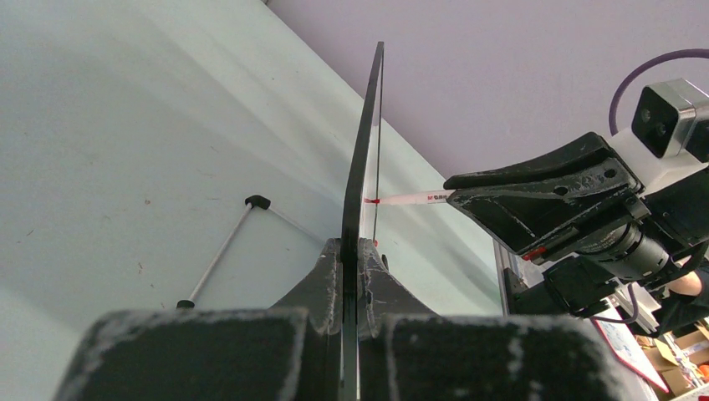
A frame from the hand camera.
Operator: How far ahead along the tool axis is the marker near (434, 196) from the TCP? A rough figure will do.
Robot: The marker near (434, 196): 4 inches.
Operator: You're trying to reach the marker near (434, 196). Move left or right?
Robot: Going by the photo, right.
